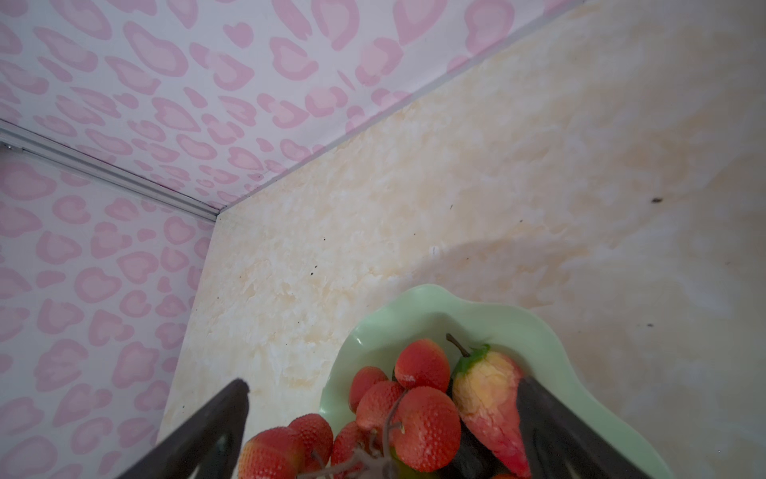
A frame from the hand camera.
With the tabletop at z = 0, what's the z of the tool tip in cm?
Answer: 16.3 cm
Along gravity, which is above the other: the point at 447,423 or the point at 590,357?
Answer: the point at 447,423
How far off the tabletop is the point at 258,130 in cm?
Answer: 8.2 cm
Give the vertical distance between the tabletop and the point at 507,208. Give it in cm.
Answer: 0.0 cm
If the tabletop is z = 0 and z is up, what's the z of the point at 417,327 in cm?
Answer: 4.7 cm
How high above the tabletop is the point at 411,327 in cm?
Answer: 4.8 cm
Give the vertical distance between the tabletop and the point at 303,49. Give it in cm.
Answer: 12.3 cm
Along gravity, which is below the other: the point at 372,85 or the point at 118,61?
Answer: the point at 372,85
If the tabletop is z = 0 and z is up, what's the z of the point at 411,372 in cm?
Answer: 7.5 cm
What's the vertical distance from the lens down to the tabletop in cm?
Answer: 24.7 cm
